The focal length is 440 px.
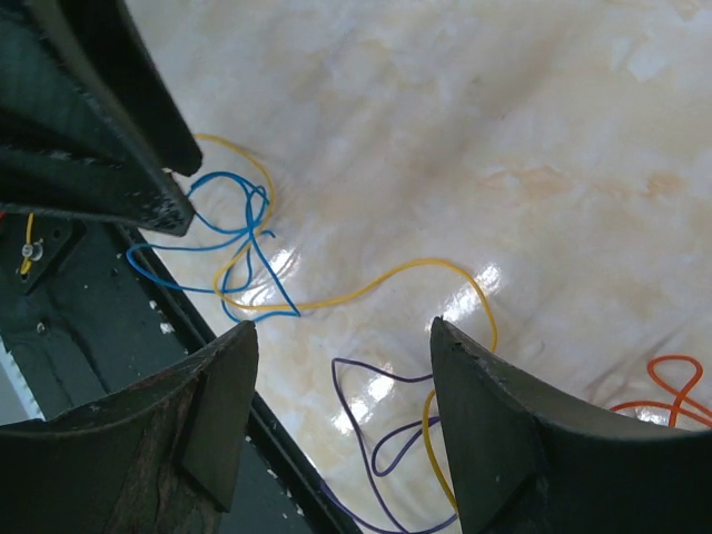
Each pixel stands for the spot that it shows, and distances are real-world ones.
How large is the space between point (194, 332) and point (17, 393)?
153 millimetres

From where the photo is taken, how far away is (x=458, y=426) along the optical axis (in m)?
0.11

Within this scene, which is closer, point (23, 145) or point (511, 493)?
point (511, 493)

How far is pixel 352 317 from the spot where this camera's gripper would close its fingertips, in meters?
0.08

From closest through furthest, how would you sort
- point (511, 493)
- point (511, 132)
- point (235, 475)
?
point (511, 493)
point (235, 475)
point (511, 132)

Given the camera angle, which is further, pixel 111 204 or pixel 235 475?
pixel 111 204

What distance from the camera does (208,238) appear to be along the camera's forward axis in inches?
10.31

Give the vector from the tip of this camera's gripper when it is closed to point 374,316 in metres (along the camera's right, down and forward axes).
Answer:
(0.013, 0.003, 0.072)

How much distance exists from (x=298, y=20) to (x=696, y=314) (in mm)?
250

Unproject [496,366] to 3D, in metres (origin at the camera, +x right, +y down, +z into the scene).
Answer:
(0.033, 0.022, 0.102)

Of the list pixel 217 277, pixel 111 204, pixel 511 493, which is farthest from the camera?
pixel 217 277

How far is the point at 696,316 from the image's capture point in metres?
0.17

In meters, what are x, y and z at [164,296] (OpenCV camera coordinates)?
(-0.119, 0.016, 0.270)

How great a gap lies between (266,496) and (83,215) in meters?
0.17

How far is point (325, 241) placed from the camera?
23.5cm

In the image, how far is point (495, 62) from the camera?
0.21 meters

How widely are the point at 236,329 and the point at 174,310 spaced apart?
15.5 centimetres

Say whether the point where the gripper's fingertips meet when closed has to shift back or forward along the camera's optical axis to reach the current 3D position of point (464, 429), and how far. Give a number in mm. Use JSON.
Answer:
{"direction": "back", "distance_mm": 43}

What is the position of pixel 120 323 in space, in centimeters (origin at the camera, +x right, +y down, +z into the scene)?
(-15.0, 3.3, 27.6)

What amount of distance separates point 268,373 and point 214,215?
10.0cm

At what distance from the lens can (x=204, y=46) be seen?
0.28m

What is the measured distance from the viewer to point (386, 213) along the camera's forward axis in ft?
0.73

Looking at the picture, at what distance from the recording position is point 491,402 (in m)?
0.09

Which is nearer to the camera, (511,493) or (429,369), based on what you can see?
(511,493)

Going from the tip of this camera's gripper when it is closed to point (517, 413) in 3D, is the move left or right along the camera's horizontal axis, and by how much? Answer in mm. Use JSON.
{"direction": "right", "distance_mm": 32}

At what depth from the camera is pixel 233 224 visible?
257mm

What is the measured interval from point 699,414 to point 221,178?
0.26 metres
